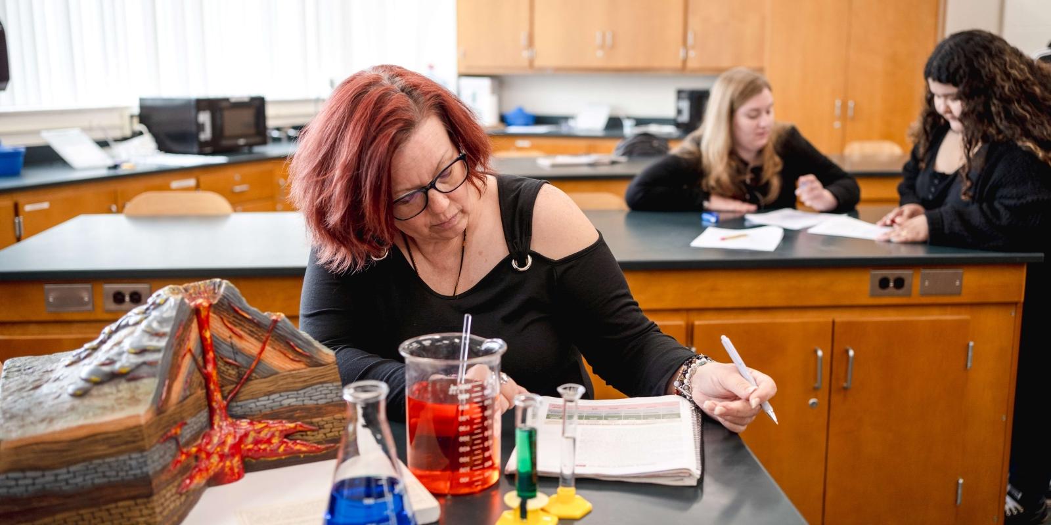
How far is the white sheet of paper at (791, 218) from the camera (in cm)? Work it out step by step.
Edge pixels: (745, 218), (838, 214)
True span ≈ 30.7 cm
Span in the image = √((838 − 745)² + (218 − 214)²) = 93 px
Focal length ≈ 880 px
Distance from the camera = focal length × true span ÷ span in the image = 880 × 30.7 ÷ 93 = 290.5 cm
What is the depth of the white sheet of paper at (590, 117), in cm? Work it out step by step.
Edge pixels: (574, 117), (609, 117)
True span ≈ 26.0 cm
Span in the image = 609 − 574 = 35 px
Distance from the camera = focal length × true span ÷ span in the image = 880 × 26.0 ÷ 35 = 653.7 cm
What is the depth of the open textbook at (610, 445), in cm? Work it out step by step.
Edge pixels: (537, 440), (701, 440)
True span ≈ 21.1 cm
Span in the image = 701 − 537 = 164 px
Distance from the camera = focal length × true span ÷ span in the image = 880 × 21.1 ÷ 164 = 113.2 cm
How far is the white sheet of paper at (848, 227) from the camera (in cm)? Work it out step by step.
Edge pixels: (817, 223), (889, 231)
True span ≈ 22.1 cm
Span in the image = √((889 − 817)² + (231 − 223)²) = 72 px
Distance from the camera = focal length × true span ÷ span in the image = 880 × 22.1 ÷ 72 = 270.1 cm
